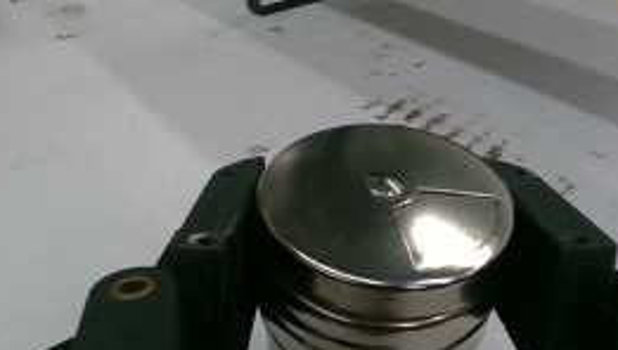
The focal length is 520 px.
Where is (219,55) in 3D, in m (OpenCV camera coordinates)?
(-0.054, -0.072, 0.310)

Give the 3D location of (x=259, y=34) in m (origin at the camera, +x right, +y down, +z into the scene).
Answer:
(-0.032, -0.092, 0.337)

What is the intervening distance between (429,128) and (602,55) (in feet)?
0.500

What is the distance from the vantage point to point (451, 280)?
66mm

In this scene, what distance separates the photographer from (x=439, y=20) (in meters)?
0.360

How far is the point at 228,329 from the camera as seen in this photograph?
0.242ft

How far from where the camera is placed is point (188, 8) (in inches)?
14.89

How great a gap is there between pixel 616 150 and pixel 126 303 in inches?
9.22

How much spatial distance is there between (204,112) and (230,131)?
0.024 meters

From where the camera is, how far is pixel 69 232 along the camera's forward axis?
18.9cm

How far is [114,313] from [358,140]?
0.159 ft

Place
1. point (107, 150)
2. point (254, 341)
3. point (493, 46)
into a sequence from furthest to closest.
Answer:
point (493, 46) → point (107, 150) → point (254, 341)

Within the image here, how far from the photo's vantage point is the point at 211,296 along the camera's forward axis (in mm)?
71

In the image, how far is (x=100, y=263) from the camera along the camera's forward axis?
0.177 meters

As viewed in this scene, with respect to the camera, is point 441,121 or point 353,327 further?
point 441,121

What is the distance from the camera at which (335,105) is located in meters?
0.262

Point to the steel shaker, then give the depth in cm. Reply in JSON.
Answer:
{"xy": [377, 277], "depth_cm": 6.5}

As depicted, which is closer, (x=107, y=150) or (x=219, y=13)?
(x=107, y=150)
